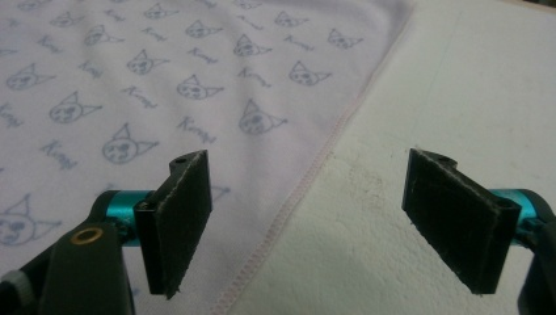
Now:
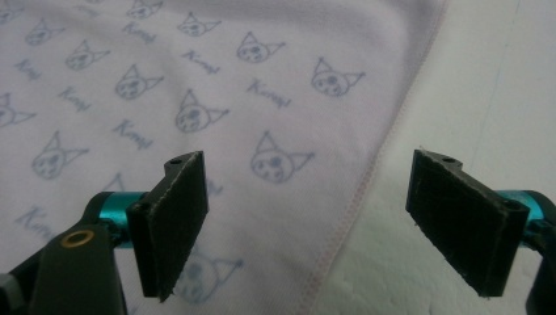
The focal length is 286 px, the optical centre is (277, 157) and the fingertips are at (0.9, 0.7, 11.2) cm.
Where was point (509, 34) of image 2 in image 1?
[453, 29]
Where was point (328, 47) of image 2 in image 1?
[338, 23]
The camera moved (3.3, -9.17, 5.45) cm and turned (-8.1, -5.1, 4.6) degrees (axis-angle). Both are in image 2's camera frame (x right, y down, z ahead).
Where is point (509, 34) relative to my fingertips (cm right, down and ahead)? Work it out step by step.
In image 1: (453, 29)
Lens distortion: small
With the camera's turn undone = (453, 29) rotated by (8.1, 5.1, -4.6) degrees = (493, -51)
Disparity in y = -51 - 34 = -85 px
Pixels from centre = -51 - 157 = -208 px
Depth = (focal length × move down - pixels from centre × move ahead) / disparity = (286 × (-9.17) - (-208) × 5.45) / (-85) = (-2622.62 - (-1133.6)) / (-85) = -1489.02 / (-85) = 17.5 cm
Right of the camera = (x - centre x) × depth / focal length = (509 - 277) × 17.5 / 286 = 14.2 cm
Down from the camera = (y - centre y) × depth / focal length = (34 - 157) × 17.5 / 286 = -7.5 cm
Offset = (right, down, depth) - fingertips = (14.2, -7.5, 17.5) - (0.9, 0.7, 11.2) = (13.3, -8.2, 6.3) cm
Between the fingers? no
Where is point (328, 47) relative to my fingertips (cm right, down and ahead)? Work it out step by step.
In image 1: (338, 23)
Lens distortion: small
With the camera's turn undone = (338, 23) rotated by (8.1, 5.1, -4.6) degrees = (358, -40)
Disparity in y = -40 - 47 = -87 px
Pixels from centre = -40 - 157 = -197 px
Depth = (focal length × move down - pixels from centre × move ahead) / disparity = (286 × (-9.17) - (-197) × 5.45) / (-87) = (-2622.62 - (-1073.65)) / (-87) = -1548.97 / (-87) = 17.8 cm
Right of the camera = (x - centre x) × depth / focal length = (328 - 277) × 17.8 / 286 = 3.2 cm
Down from the camera = (y - centre y) × depth / focal length = (47 - 157) × 17.8 / 286 = -6.8 cm
Offset = (right, down, depth) - fingertips = (3.2, -6.8, 17.8) - (0.9, 0.7, 11.2) = (2.3, -7.5, 6.6) cm
Between the fingers? no
